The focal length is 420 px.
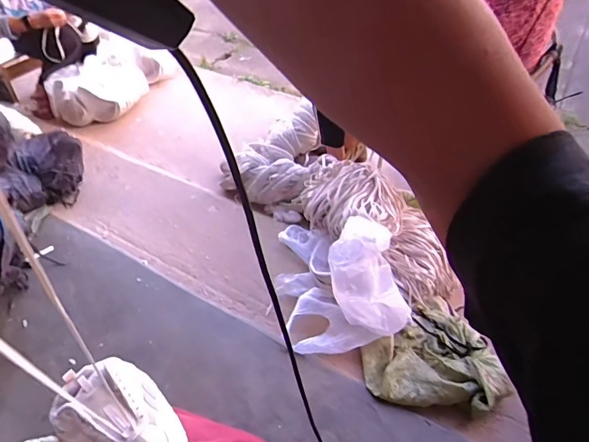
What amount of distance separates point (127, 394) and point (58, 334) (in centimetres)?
76.6

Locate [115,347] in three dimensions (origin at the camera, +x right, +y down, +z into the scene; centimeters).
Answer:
(-48.4, 34.4, 110.8)

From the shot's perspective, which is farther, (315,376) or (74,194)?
(74,194)

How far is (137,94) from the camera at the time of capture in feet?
6.495

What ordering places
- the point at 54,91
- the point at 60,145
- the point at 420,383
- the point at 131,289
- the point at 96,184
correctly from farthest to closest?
the point at 54,91 > the point at 96,184 > the point at 60,145 > the point at 131,289 > the point at 420,383

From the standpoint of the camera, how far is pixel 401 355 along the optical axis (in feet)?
3.511

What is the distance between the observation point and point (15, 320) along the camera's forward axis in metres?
1.159

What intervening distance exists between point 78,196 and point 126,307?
57.0 centimetres

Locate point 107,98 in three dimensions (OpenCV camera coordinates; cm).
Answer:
(-85.0, -55.7, 185.7)

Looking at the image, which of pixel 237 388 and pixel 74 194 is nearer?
pixel 237 388

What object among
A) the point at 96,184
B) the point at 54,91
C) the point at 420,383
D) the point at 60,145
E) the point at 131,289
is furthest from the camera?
the point at 54,91

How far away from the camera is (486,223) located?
233 mm

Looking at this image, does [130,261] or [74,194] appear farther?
[74,194]

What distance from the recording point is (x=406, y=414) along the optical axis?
3.253 feet

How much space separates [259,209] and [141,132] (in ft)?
2.461

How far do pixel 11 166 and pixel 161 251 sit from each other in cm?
63.4

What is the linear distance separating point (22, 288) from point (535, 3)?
150.5cm

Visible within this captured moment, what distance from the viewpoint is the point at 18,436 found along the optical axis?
3.150ft

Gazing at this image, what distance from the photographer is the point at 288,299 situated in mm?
1247

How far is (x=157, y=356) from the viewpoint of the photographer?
108.1cm

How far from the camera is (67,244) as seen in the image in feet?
4.422

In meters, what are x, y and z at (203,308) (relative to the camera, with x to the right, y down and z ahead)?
(-0.256, 0.247, 1.176)

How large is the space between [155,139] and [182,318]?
0.966 m
